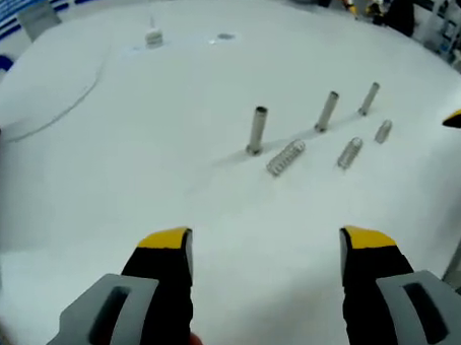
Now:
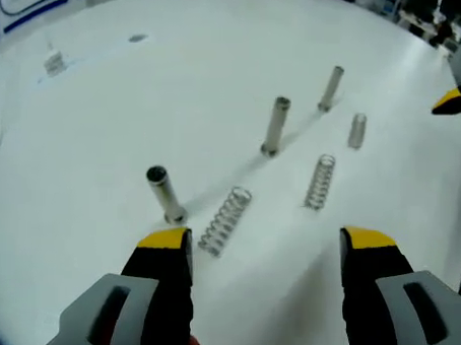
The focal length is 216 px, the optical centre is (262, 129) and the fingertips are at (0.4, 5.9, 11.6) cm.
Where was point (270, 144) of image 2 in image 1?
[321, 124]
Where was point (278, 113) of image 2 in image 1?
[330, 102]
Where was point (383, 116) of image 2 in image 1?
[406, 127]
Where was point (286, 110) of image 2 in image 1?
[336, 101]
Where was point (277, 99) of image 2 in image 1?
[330, 93]
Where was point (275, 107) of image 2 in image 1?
[330, 96]
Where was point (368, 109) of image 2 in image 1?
[395, 120]
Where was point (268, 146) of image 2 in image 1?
[320, 125]
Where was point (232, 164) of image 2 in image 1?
[290, 131]
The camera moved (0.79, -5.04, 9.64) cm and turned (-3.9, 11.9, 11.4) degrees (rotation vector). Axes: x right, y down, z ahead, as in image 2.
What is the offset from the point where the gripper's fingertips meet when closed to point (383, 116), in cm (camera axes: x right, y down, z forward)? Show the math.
In image 1: (406, 127)
Lens distortion: too large to triangulate
Estimated depth ≈ 27.8 cm
Right of the camera ≈ 17.5 cm
Down from the camera ≈ -2.0 cm
Offset = (right, down, depth) − fingertips = (17.5, -2.0, 27.8) − (0.4, 5.9, 11.6) = (17.1, -7.9, 16.2) cm
Would closing now pinch that exact spot? no
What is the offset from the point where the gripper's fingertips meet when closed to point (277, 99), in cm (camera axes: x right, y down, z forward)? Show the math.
In image 1: (330, 93)
Lens distortion: too large to triangulate
Estimated depth ≈ 16.0 cm
Right of the camera = (x − centre x) × depth ÷ focal length = (277 − 262) × 16.0 ÷ 216 = 1.1 cm
Down from the camera = (y − centre y) × depth ÷ focal length = (99 − 129) × 16.0 ÷ 216 = -2.2 cm
Offset = (right, down, depth) − fingertips = (1.1, -2.2, 16.0) − (0.4, 5.9, 11.6) = (0.7, -8.1, 4.4) cm
Would closing now pinch that exact spot? no
